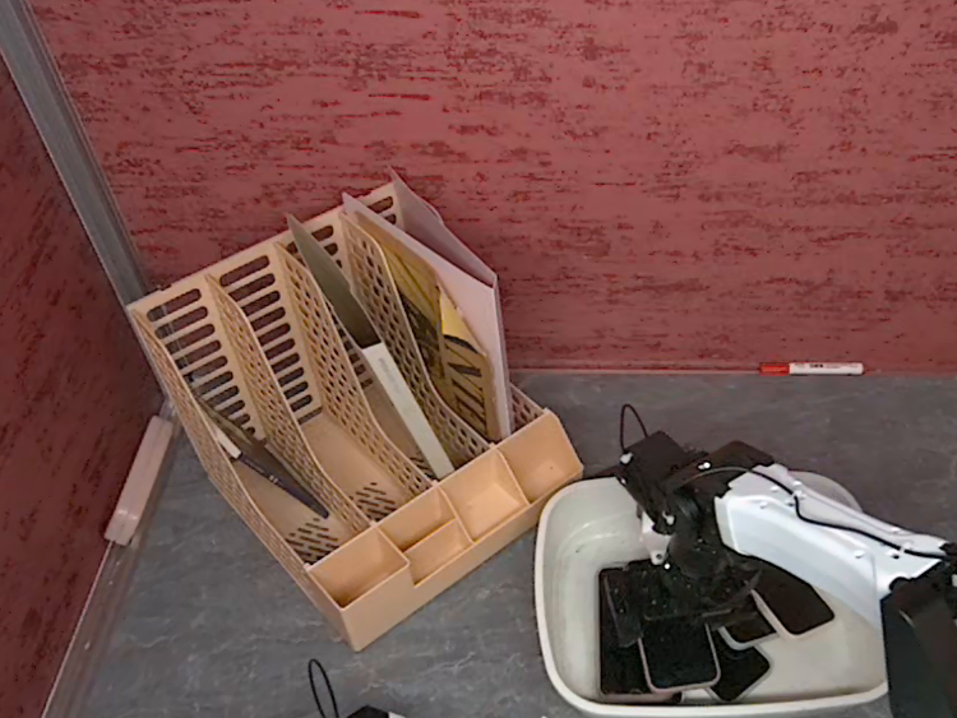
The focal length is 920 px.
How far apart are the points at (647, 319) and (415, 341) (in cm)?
32.3
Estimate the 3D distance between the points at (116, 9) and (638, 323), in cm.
66.5
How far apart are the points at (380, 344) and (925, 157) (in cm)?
63.8
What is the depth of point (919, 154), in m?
1.019
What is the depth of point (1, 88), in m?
0.905
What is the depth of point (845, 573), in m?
0.623
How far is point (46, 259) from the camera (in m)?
0.980
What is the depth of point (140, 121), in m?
0.988
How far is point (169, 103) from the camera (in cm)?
97.3
